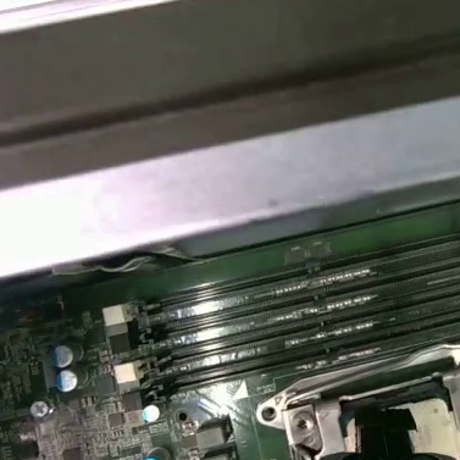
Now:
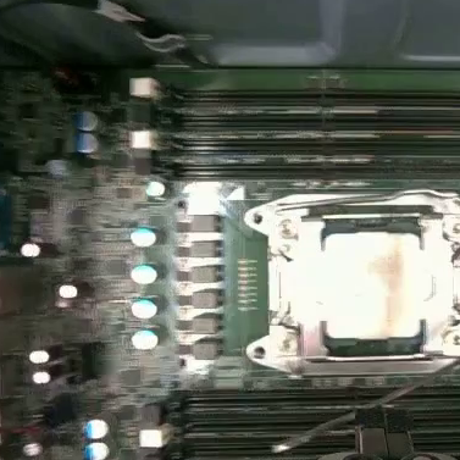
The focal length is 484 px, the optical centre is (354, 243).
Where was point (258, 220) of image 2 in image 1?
[269, 415]
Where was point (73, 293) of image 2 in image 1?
out of view
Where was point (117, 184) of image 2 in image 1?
[108, 411]
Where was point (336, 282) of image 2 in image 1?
out of view
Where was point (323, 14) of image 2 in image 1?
hidden
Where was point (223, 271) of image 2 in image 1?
out of view
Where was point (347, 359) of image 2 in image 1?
out of view
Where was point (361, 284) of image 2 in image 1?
out of view
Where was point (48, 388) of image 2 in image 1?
out of view
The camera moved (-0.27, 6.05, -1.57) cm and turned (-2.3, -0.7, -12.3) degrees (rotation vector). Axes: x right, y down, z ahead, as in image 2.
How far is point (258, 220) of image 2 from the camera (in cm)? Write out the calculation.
Same point in image 1: (269, 415)
Lens distortion: small
Without the rotation = (269, 415) rotated by (2.3, 0.7, 12.3) degrees = (244, 372)
Parallax in y = 372 - 220 = 152 px
Pixels from centre = 372 - 243 = 129 px
Depth = (focal length * move down - pixels from centre * move ahead) / parallax = (484 * 6.05 - 129 * (-1.57)) / 152 = (2928.2 - (-202.53)) / 152 = 3130.73 / 152 = 20.6 cm
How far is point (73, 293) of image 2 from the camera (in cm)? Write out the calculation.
Same point in image 1: out of view, so can't triangulate
Estimated depth ≈ 19.0 cm
